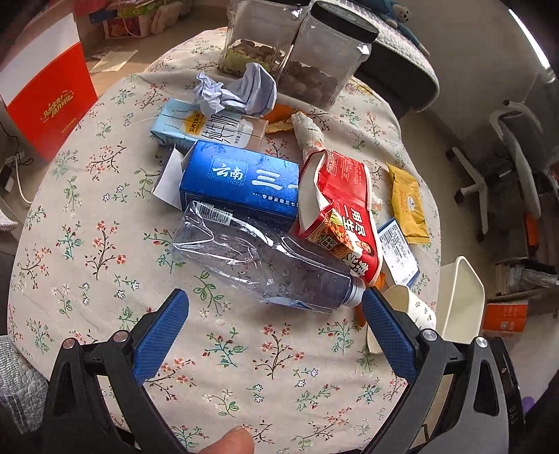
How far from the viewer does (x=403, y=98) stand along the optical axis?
1.453ft

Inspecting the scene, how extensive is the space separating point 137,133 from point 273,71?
8.17 inches

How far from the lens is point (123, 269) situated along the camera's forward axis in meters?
0.165

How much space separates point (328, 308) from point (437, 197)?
0.919 m

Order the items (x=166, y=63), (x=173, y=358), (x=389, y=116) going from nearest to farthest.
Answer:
1. (x=173, y=358)
2. (x=166, y=63)
3. (x=389, y=116)

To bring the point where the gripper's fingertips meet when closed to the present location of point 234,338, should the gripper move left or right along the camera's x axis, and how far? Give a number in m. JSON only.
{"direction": "left", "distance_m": 0.038}

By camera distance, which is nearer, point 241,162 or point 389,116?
point 241,162

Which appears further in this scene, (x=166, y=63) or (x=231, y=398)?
(x=166, y=63)

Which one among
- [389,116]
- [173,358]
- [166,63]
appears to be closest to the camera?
[173,358]

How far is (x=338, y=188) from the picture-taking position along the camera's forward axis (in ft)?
0.692

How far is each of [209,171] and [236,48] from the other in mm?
210

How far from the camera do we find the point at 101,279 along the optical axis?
6.06 inches

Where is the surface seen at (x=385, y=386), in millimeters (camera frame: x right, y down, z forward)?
(149, 210, 208)

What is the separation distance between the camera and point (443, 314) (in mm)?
280

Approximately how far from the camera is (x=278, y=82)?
10.56 inches

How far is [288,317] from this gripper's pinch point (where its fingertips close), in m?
0.087

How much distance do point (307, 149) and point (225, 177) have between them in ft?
0.343

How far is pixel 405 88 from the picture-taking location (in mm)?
406

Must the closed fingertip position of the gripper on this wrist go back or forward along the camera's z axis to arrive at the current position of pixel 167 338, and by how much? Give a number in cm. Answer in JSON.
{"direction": "back", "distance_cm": 4.9}

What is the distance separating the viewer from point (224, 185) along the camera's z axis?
0.573 ft

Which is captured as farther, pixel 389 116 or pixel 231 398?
pixel 389 116

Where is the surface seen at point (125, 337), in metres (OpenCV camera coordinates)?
(-0.059, 0.042, 0.062)

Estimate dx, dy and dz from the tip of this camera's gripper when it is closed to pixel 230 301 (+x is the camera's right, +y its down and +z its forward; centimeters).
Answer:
(-4.1, 3.0, 5.8)

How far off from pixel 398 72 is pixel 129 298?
68.4 cm

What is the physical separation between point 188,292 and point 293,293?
0.315 ft

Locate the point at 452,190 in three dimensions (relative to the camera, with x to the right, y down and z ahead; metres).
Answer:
(0.927, -0.212, 0.832)

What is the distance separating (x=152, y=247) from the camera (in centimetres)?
17.9
